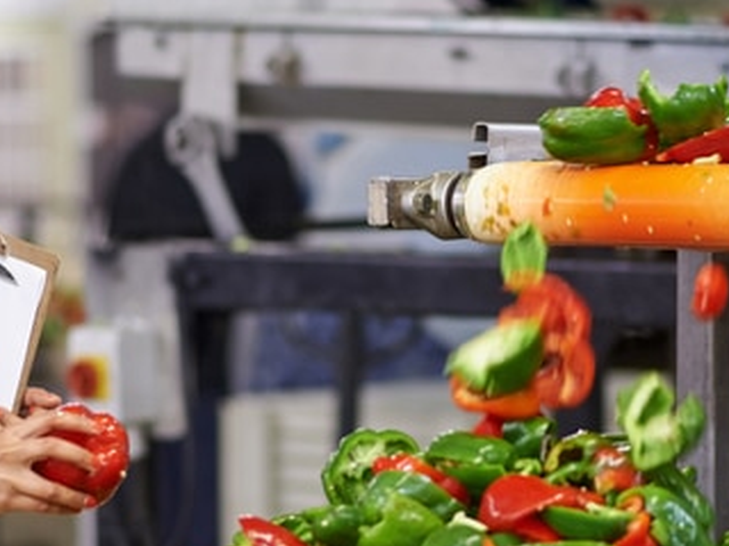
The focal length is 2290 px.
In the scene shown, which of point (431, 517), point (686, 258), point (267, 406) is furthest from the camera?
point (267, 406)

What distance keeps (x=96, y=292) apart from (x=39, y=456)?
2737mm

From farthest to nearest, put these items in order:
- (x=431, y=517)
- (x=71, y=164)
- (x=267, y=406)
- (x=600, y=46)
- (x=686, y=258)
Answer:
(x=71, y=164)
(x=267, y=406)
(x=600, y=46)
(x=686, y=258)
(x=431, y=517)

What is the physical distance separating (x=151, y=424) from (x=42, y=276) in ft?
7.65

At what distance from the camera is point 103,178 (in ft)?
16.5

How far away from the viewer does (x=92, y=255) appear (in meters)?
5.00

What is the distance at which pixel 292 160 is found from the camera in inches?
211

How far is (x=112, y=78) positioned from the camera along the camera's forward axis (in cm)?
518

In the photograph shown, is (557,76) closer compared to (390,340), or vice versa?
(557,76)

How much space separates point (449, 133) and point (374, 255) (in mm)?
436

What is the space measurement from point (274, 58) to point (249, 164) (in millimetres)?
327

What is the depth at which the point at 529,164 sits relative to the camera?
232 cm

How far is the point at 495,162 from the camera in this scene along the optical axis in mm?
2537

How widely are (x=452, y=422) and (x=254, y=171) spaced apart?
1.49 meters

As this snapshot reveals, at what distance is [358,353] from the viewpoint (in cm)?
519

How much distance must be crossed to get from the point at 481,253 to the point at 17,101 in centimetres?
774

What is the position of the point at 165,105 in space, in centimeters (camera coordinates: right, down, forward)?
(-45, -38, 514)

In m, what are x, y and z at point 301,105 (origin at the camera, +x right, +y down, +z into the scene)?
(-0.14, -0.36, 4.99)

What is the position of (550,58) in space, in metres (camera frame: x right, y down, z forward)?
(0.36, -0.42, 4.51)

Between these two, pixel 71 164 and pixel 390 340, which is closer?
pixel 390 340

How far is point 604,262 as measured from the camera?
415 cm

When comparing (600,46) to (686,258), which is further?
(600,46)

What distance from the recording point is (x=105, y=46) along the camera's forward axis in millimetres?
5160
